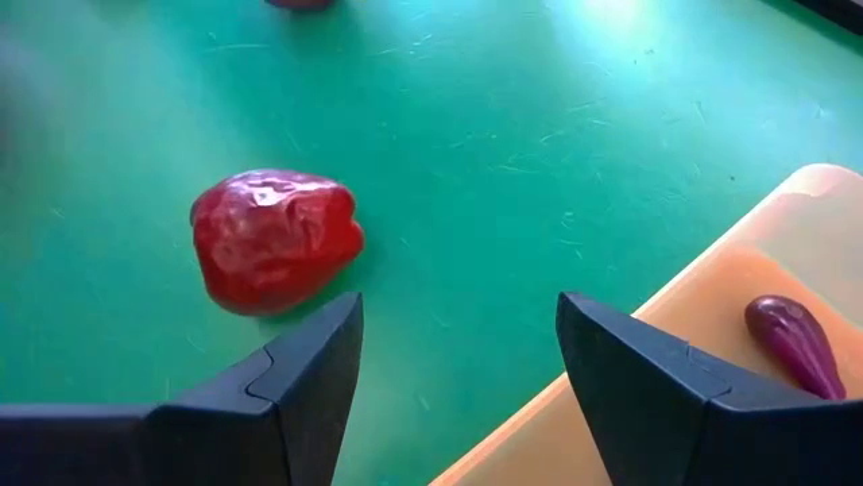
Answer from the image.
Which way, and how far, should the hand shift sideways to be centered on the tan tray located at <809, 203>?
right: 222 millimeters

fingertips to the tan tray located at <809, 203>, forward component along the gripper's axis only?
164 millimeters

